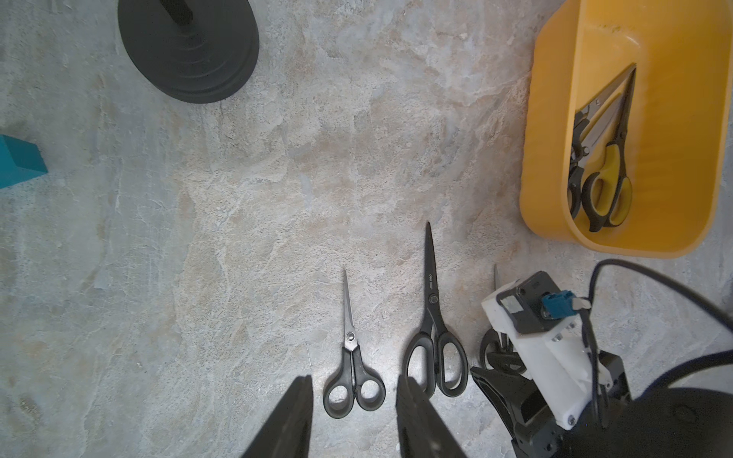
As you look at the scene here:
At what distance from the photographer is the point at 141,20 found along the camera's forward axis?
0.210 metres

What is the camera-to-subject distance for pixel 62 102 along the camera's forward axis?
8.54 inches

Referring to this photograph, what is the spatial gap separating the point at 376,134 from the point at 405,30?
102mm

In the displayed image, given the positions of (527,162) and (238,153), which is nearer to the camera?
(238,153)

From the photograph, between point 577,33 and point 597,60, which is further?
point 597,60

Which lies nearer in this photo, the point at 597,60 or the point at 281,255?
the point at 281,255

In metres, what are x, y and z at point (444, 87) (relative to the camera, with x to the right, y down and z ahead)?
(0.087, -0.142, 0.265)

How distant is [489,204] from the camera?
0.905ft

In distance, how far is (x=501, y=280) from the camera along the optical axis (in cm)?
28.0

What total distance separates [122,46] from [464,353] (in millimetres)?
416

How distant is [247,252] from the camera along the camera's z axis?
242mm

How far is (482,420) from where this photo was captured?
281 millimetres

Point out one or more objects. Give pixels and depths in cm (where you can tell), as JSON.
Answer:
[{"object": "teal block", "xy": [20, 158]}, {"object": "yellow storage box", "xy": [543, 158], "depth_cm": 24.0}]

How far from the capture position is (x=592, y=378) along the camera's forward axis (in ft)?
0.523

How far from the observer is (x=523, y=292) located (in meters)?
0.181

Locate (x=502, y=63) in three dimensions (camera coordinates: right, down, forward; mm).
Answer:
(151, -171, 272)

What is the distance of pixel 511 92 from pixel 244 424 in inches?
16.48

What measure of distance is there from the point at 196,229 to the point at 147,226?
1.59 inches
